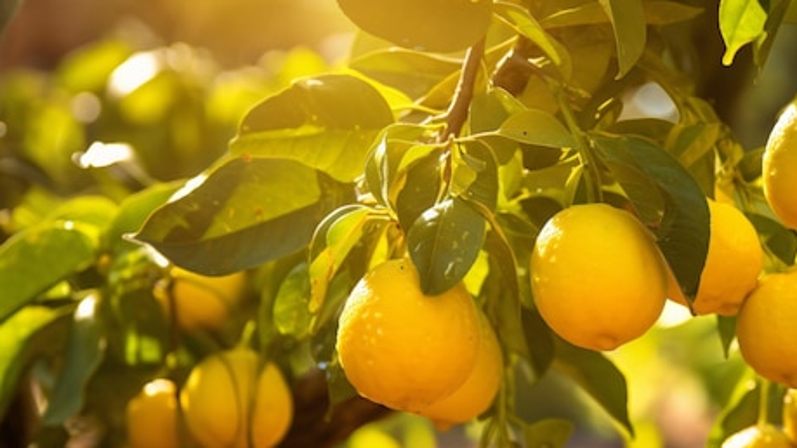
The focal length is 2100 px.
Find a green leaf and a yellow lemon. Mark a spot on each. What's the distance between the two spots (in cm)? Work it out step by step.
Green leaf: at (243, 216), depth: about 109.9 cm
Yellow lemon: at (407, 337), depth: about 97.9 cm
Gap across the image: about 11.2 cm
Depth gap = 109.9 - 97.9 = 12.0 cm
Straight-line distance = sqrt(gap across the image^2 + depth gap^2) = sqrt(11.2^2 + 12.0^2) = 16.4 cm
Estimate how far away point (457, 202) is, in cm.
97.3
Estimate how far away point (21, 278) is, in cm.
134.9
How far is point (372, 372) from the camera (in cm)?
99.1
